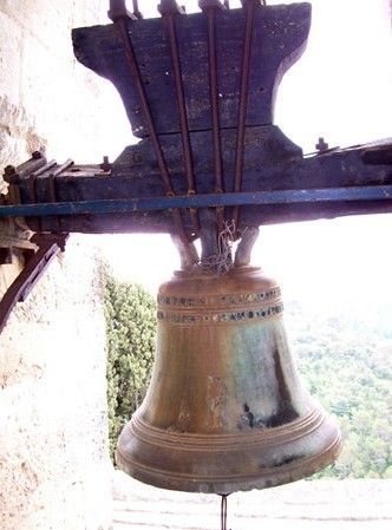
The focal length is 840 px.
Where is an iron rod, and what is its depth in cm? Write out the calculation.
Pixel: (149, 123)
Endpoints: (121, 19), (184, 246)
Size in the image = √((184 - 121)² + (246 - 19)²) = 236 px
Physical size ≈ 70.7 cm
Depth = focal length · physical size / size in the image = 840 · 70.7 / 236 = 251.6 cm
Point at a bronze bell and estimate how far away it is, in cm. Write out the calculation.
Pixel: (224, 393)
Endpoints: (215, 275), (229, 492)
Size in the image = √((229 - 215)² + (492 - 275)²) = 217 px
Physical size ≈ 67.2 cm
Depth = focal length · physical size / size in the image = 840 · 67.2 / 217 = 260.1 cm
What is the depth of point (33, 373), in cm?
348.0
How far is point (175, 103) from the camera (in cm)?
255.5
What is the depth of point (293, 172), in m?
2.52
